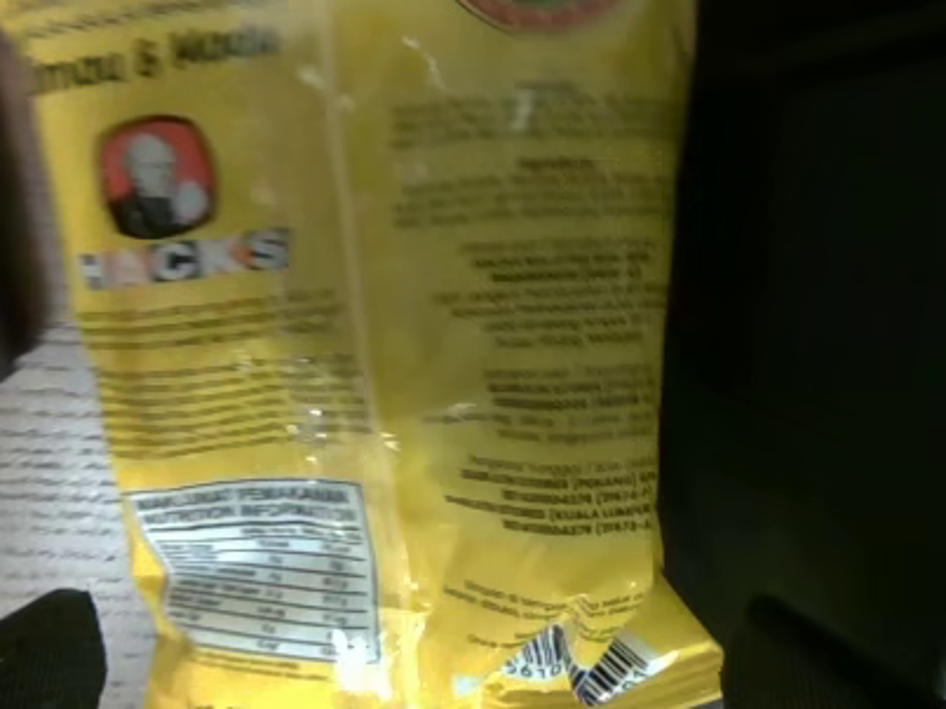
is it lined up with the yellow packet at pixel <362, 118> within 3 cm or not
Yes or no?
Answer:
no
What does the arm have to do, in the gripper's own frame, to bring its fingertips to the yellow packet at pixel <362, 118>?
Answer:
0.5 cm to the left, 5.7 cm up and 3.1 cm forward
